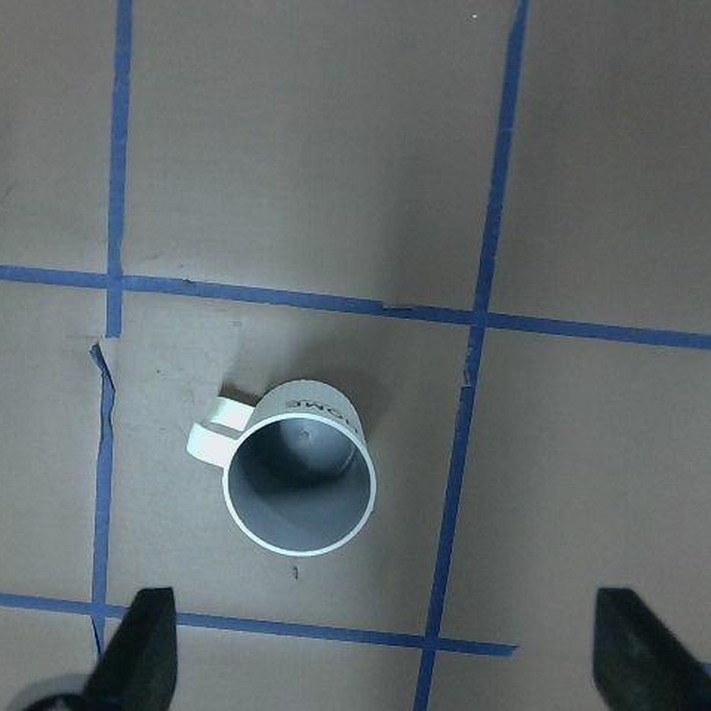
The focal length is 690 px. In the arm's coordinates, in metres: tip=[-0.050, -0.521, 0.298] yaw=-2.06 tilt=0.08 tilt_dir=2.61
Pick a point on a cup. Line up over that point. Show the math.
Cup: at (291, 452)
Where the gripper would land: (346, 358)
Error right in the image ~ -0.039 m
Error up in the image ~ -0.066 m
Image right, in the arm's axes = (cos(yaw), sin(yaw)) = (cos(-2.06), sin(-2.06)) = (-0.470, -0.883)
Image up, in the arm's axes = (-sin(yaw), cos(yaw)) = (0.883, -0.470)
Move = error right * image right + error up * image up = -0.039 * (-0.470, -0.883) + (-0.066) * (0.883, -0.470) = (-0.040, 0.065) m
Goal = tip + move = (-0.050, -0.521) + (-0.040, 0.065) = (-0.090, -0.456) m
Distance to move = sqrt((-0.040)**2 + 0.065**2) = 0.076 m
Lined up already (within 0.02 m)? 0.076 >= 0.02, so no
